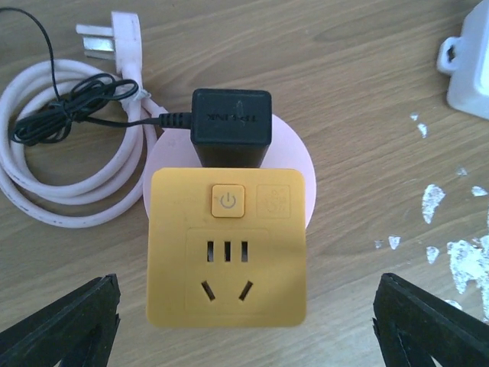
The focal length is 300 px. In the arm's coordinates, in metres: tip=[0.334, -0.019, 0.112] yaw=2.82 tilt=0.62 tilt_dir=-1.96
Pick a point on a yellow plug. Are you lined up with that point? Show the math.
Yellow plug: pixel (226, 251)
Going straight down, the gripper lands at: (244, 287)
Error right in the image: about -0.006 m
Error up in the image: about 0.013 m
Image right, in the arm's axes = (cos(yaw), sin(yaw)) = (cos(2.82), sin(2.82)) = (-0.949, 0.316)
Image up, in the arm's axes = (-sin(yaw), cos(yaw)) = (-0.316, -0.949)
Move = error right * image right + error up * image up = -0.006 * (-0.949, 0.316) + 0.013 * (-0.316, -0.949) = (0.002, -0.014) m
Target = tip + move = (0.334, -0.019) + (0.002, -0.014) = (0.336, -0.033) m
Length of the move = sqrt(0.002^2 + (-0.014)^2) = 0.014 m
Lined up (within 0.02 m)? 0.014 < 0.02, so yes
